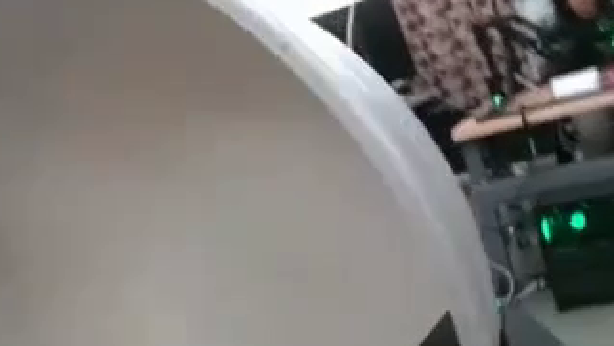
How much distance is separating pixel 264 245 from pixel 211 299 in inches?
0.84

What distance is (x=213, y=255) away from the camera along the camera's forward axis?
0.151m

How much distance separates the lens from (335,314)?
13.2 cm

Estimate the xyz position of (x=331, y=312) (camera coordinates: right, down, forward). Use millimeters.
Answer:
(6, 30, 133)

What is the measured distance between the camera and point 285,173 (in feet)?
0.445

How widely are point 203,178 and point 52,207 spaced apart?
38 mm

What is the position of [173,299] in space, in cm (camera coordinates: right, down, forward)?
(-3.2, 3.1, 15.7)

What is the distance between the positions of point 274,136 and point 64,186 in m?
0.056

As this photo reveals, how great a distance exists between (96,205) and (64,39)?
4.2 centimetres

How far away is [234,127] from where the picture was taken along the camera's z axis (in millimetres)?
139

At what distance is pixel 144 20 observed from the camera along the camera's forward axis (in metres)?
0.126

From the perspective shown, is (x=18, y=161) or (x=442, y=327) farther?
(x=18, y=161)

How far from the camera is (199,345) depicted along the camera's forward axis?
0.504 feet

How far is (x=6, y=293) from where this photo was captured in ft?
0.526

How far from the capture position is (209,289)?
0.153 m

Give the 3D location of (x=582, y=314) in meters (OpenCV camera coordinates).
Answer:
(1.033, 0.529, 2.186)

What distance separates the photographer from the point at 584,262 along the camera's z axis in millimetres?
2235

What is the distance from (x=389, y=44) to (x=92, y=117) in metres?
2.961

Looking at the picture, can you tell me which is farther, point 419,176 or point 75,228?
point 75,228
